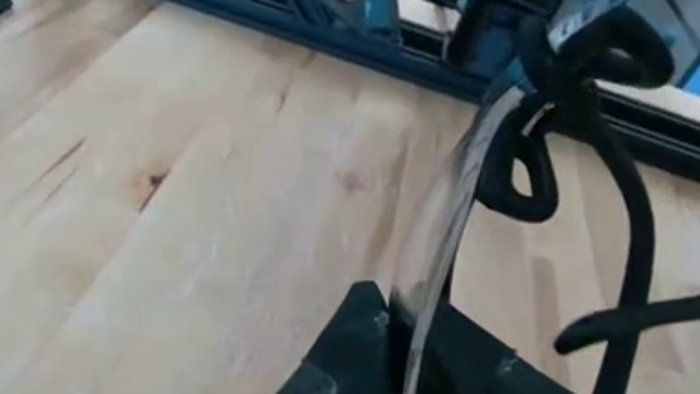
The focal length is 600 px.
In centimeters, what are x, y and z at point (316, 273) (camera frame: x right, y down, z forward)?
(-1.8, 4.0, 30.9)

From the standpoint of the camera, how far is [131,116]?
36.4 cm

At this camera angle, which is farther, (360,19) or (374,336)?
(360,19)

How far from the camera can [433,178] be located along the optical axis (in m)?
0.40

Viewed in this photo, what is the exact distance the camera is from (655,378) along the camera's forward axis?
0.32m

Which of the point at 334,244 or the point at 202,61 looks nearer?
the point at 334,244

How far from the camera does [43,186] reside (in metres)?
0.30

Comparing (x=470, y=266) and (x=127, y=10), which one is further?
(x=127, y=10)

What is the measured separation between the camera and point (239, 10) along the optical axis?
48.6 centimetres

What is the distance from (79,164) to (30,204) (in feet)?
0.13

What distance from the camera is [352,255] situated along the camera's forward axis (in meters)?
0.33

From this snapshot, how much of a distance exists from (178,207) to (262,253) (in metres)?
0.05

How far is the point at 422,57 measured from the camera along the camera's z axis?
49.1 cm

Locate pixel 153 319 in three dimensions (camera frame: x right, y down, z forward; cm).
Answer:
(-8.8, 5.5, 26.1)

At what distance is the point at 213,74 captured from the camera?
42.5 centimetres

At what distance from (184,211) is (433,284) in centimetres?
24.9

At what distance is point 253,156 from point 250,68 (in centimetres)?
10.5
